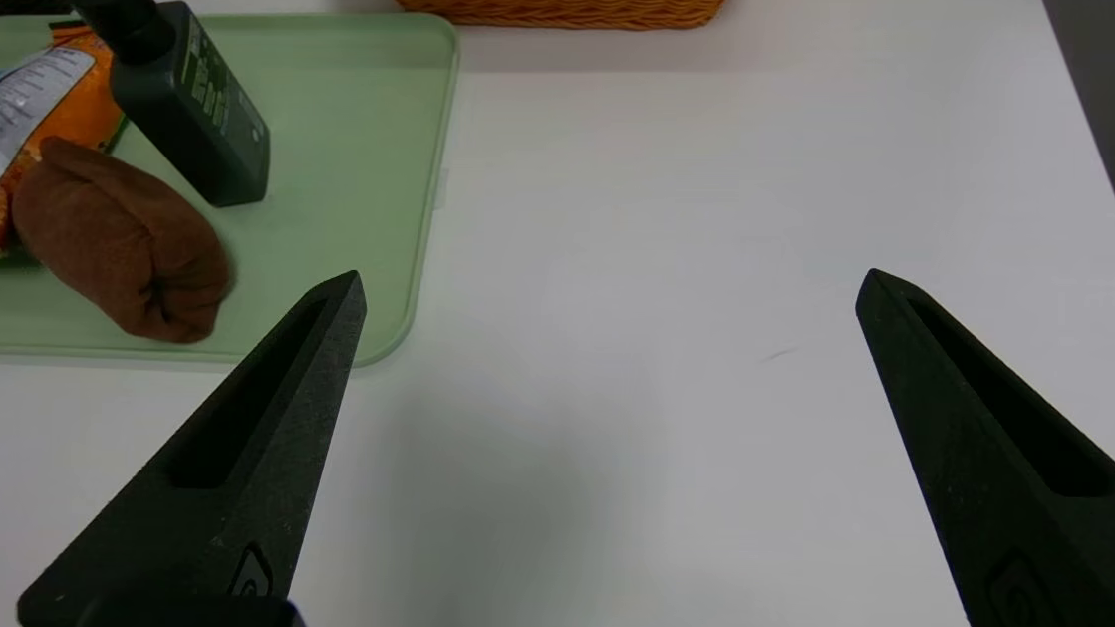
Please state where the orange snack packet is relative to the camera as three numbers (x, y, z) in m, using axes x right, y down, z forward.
[-0.303, -0.133, 0.386]
